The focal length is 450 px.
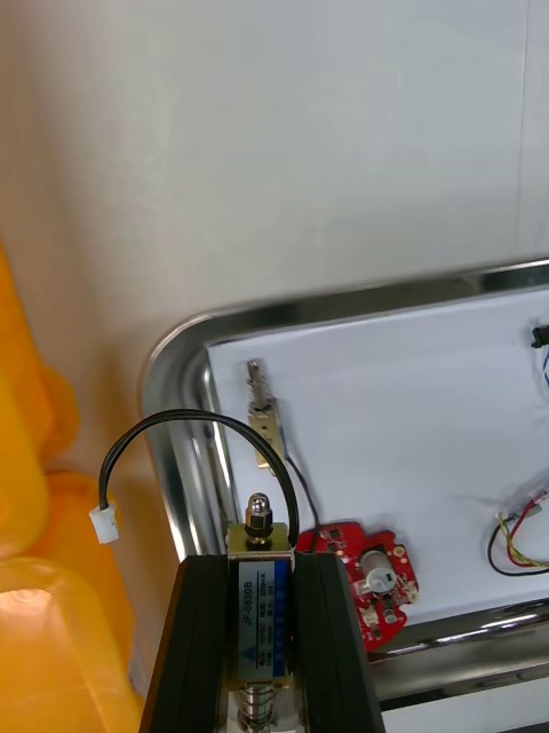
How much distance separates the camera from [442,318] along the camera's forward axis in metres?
0.22

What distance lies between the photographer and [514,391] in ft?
0.78

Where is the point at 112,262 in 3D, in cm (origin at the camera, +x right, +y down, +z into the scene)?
(-6.5, -4.0, 19.4)

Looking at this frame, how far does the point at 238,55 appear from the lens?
0.572 feet

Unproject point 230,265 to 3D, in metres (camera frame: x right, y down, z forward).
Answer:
(-0.015, -0.040, 0.200)

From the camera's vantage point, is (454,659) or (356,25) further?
(454,659)

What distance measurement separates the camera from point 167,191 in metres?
0.19

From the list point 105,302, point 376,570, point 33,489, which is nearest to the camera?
point 33,489

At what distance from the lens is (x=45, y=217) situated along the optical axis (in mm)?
185

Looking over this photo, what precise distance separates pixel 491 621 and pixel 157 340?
27.7 centimetres

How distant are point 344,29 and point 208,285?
116 mm

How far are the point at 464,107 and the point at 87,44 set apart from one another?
0.15 meters

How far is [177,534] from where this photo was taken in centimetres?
20.6

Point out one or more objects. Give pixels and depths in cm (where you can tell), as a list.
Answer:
- yellow plastic bins [34, 620]: 25.0 cm
- round red circuit board [367, 578]: 24.0 cm
- shiny rectangular metal tray [184, 355]: 18.5 cm
- white plug [105, 525]

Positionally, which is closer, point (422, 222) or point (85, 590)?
point (85, 590)

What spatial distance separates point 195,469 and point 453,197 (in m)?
0.17

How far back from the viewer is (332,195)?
0.20 metres

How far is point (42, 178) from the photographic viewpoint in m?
0.18
